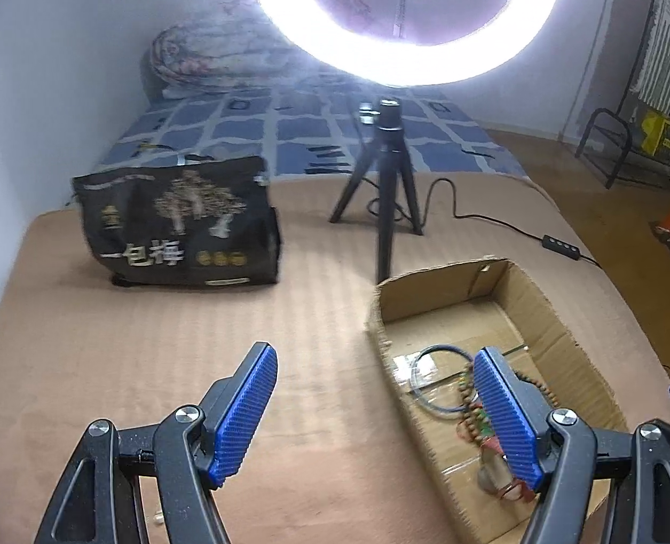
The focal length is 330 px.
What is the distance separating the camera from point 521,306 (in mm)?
307

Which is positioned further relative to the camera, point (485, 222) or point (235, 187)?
point (485, 222)

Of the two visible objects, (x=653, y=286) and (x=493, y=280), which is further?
(x=653, y=286)

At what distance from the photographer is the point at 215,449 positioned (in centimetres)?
6.9

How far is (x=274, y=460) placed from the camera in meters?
0.24

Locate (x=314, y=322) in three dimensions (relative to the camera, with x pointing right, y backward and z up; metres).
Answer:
(-0.021, -0.332, -0.051)

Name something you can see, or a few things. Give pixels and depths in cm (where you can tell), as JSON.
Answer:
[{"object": "black printed bag", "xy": [179, 226], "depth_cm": 31.0}, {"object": "box", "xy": [558, 322], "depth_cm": 26.1}, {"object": "bangle", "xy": [438, 381]}]

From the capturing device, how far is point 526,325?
0.986ft

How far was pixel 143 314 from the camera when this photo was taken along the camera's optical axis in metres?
0.33

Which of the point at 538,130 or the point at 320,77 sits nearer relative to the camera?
the point at 320,77

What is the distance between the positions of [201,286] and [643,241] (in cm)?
165.5

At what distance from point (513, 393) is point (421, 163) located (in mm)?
572

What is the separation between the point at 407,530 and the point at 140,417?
252 mm

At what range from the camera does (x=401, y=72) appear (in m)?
0.24

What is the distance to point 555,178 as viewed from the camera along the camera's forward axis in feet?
4.15

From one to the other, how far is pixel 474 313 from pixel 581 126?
211.8cm

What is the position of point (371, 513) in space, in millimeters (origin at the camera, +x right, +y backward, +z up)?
(23, -206, -189)

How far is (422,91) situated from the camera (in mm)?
967
